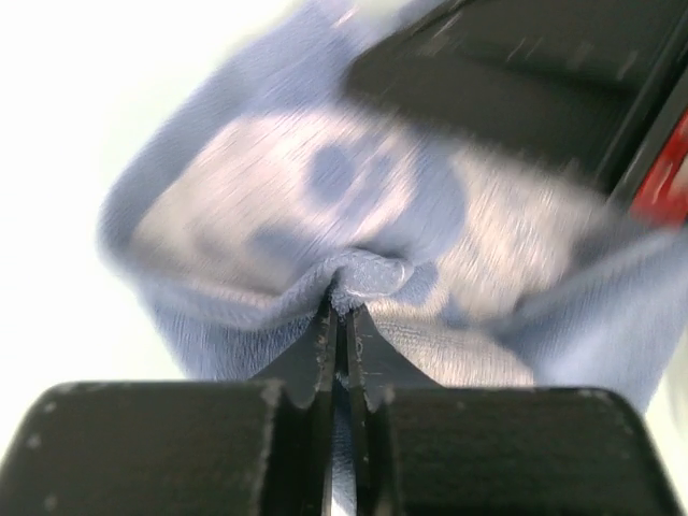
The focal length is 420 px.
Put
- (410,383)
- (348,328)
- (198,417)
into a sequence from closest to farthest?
1. (198,417)
2. (410,383)
3. (348,328)

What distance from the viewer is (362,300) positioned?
15.3 cm

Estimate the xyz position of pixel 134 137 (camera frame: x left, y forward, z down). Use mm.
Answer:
(76, 151, -42)

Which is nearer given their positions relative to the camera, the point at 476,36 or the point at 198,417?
the point at 198,417

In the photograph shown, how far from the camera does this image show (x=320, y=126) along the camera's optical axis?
157 mm

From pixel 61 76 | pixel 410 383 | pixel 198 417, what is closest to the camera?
pixel 198 417

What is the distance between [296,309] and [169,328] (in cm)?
5.0

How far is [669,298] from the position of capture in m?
0.173

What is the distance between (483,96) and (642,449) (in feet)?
0.447

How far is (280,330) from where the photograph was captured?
0.504 ft

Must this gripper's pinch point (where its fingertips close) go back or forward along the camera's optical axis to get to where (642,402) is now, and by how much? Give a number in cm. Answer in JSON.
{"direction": "forward", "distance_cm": 3.0}

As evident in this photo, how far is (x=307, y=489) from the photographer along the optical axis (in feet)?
0.199

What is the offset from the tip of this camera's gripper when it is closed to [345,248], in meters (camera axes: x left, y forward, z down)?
(-0.002, 0.007, -0.020)

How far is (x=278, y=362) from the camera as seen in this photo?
90mm

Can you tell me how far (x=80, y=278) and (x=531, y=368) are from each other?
7.18 inches

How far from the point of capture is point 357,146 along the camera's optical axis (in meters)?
0.157

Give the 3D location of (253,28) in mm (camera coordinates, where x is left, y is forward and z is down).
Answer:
(32, 146, -79)

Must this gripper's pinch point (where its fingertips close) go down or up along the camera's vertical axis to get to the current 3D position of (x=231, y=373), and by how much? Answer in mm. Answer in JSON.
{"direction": "down", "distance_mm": 27}

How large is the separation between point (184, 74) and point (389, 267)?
10.1cm

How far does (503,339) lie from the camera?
0.173m

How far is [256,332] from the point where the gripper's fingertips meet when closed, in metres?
0.033

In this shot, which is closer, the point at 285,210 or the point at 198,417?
the point at 198,417

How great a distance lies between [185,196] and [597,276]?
0.552 ft

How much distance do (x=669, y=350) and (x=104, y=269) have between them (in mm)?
234

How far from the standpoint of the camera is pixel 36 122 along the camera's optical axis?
0.144m

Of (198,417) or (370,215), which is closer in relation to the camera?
(198,417)

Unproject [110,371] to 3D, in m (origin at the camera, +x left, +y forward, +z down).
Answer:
(0.091, 0.161, 0.046)
